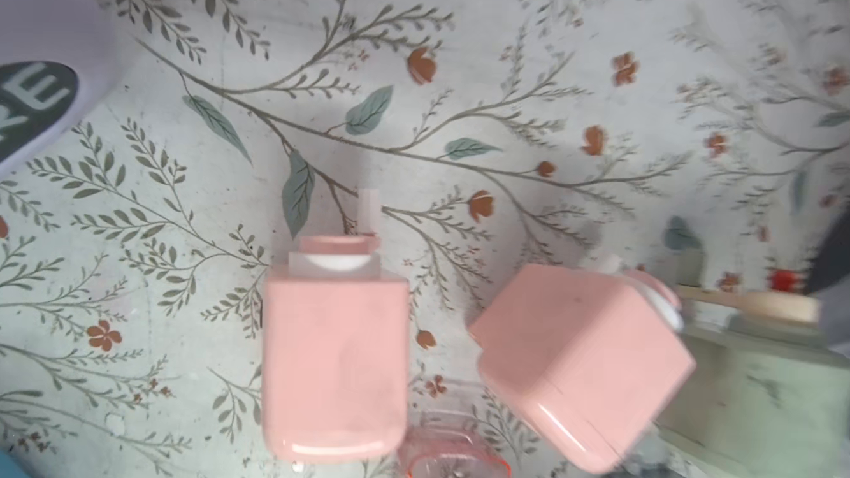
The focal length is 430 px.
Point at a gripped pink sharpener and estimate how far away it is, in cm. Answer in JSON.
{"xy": [334, 394], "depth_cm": 14.3}
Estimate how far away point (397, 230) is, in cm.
21.8
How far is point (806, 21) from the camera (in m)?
0.238
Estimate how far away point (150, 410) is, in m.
0.210
